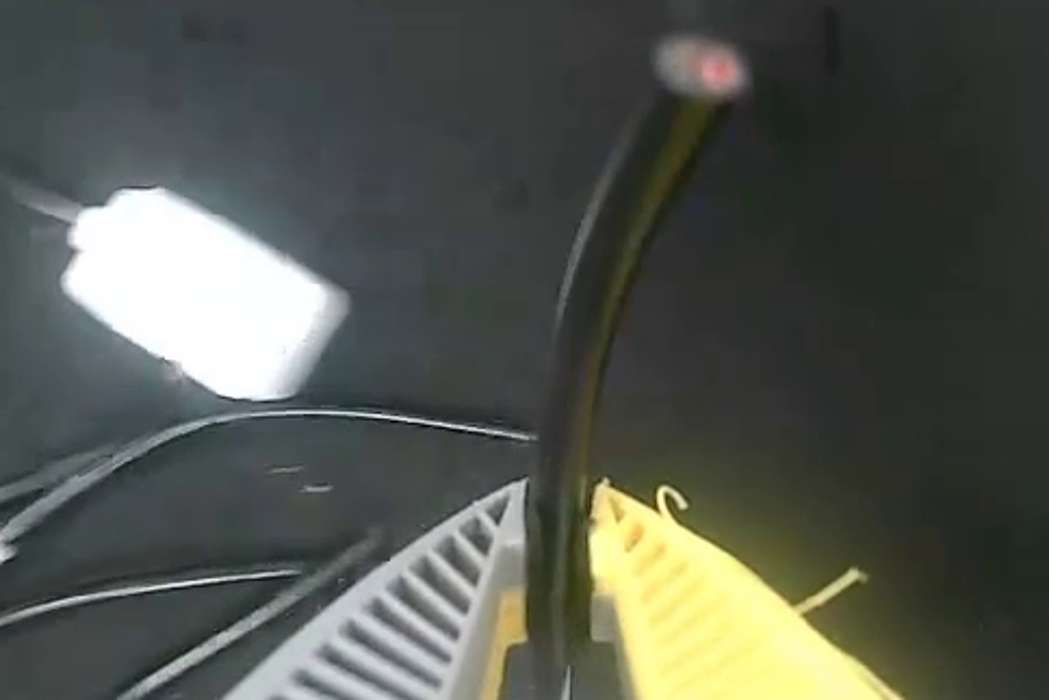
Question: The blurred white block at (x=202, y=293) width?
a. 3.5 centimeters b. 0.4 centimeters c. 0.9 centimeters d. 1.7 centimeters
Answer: a

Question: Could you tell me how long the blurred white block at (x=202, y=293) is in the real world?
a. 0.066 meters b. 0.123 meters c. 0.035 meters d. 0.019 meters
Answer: a

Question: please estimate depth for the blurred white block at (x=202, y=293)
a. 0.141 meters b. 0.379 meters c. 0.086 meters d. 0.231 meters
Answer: d

